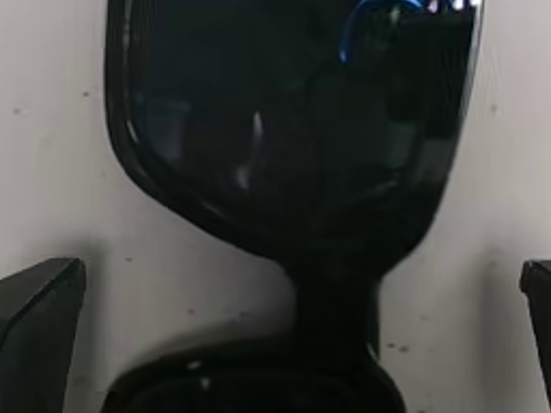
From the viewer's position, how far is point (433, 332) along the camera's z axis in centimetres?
16.1

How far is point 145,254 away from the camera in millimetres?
145

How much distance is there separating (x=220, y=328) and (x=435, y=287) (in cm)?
4.0

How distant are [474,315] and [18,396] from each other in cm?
9.3

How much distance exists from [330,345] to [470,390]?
41mm

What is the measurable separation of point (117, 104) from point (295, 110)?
0.025 meters

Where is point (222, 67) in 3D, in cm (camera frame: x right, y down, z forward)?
(-0.7, -1.9, 11.9)

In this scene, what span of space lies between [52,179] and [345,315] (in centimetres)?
5.2

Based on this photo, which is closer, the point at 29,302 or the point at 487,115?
the point at 29,302

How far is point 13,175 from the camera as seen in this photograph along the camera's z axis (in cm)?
13.6

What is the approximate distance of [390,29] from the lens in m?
0.118

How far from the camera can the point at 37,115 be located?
5.29 inches

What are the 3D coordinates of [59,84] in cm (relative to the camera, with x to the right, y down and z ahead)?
(-3.4, -1.9, 13.4)

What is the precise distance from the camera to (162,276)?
0.147 metres

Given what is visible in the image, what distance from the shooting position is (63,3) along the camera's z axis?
0.428 feet

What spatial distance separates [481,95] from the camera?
0.492ft

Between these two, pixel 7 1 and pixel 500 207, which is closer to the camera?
pixel 7 1

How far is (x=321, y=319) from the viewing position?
0.454 feet

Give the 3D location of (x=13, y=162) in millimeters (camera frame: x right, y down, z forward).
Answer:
(-42, -7, 136)

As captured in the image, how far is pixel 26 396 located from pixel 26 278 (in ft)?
0.068
